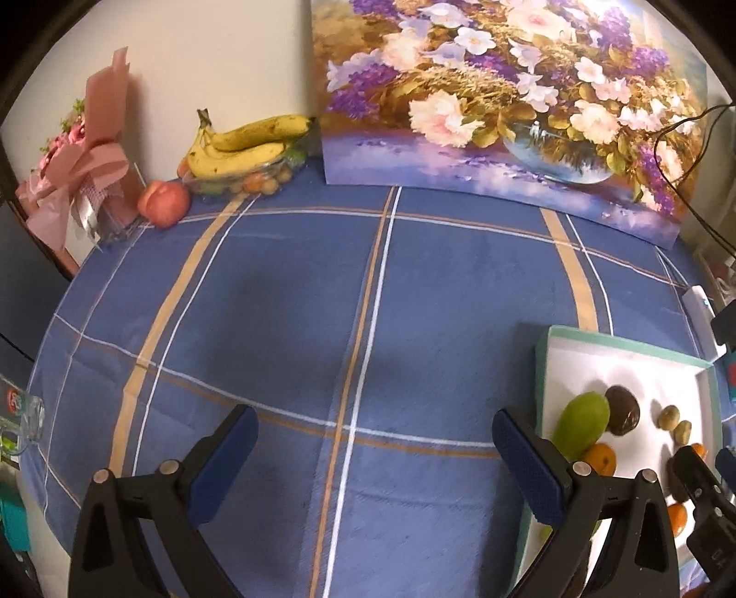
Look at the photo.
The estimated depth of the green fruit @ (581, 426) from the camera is 0.147 m.
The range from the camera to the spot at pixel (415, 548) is 0.144 m.
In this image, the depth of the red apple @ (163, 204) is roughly 0.313 m.
